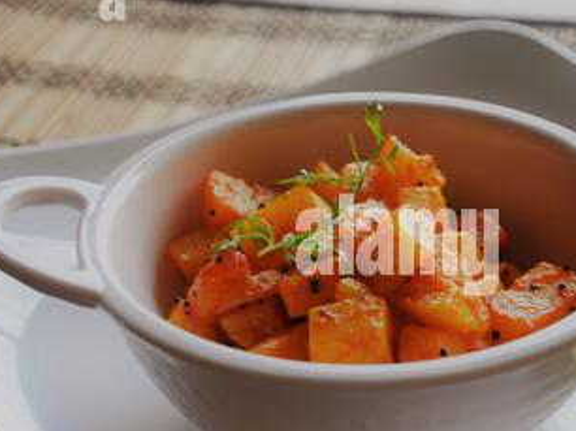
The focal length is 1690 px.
Seen from the camera, the herb garnish sprig lies at a depth of 0.390 m.
From the viewpoint of this photo, the orange food cube at 522,313 is 0.360 m away.
The camera is separated from the diced potato piece at 447,311 by 0.355 m.
